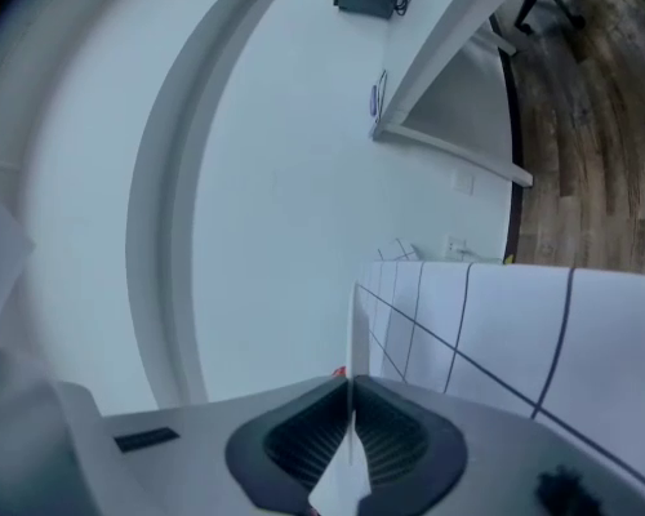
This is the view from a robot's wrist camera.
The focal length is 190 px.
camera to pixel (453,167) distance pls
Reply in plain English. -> Roughly 60 cm.
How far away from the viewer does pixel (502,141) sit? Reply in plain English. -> 57 cm or so.
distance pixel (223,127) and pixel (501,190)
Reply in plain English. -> My estimate is 108 cm.
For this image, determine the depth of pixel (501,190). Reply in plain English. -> It's roughly 60 cm from the lens.
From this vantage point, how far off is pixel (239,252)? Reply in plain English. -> That's 61 cm.
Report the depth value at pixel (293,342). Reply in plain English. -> It's about 64 cm away.
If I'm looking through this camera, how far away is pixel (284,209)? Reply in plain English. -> Pixel (284,209) sits about 60 cm away.
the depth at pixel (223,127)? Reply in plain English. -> Maybe 58 cm.
